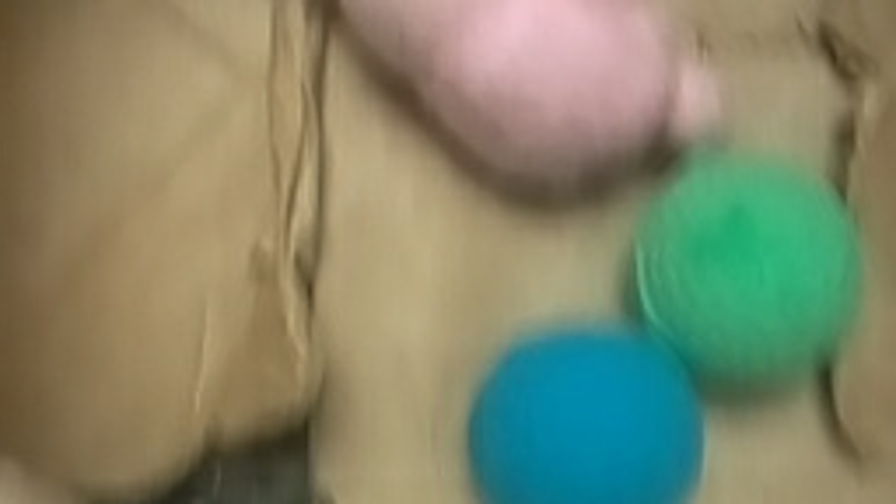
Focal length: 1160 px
1. I'm curious how wide the green ball located at (750, 250) is.
[A] 0.12 meters [B] 0.07 meters [C] 0.02 meters [D] 0.04 meters
D
2. How far is the pink plush toy located at (502, 19) located from the green ball located at (750, 250)?
[A] 0.12 meters [B] 0.06 meters
B
3. depth from camera for the green ball located at (750, 250)
[A] 1.29 meters [B] 0.36 meters [C] 0.19 meters [D] 0.69 meters
C
4. How far from the camera would you say the pink plush toy located at (502, 19) is?
[A] 0.19 meters [B] 0.38 meters [C] 0.27 meters [D] 0.54 meters
A
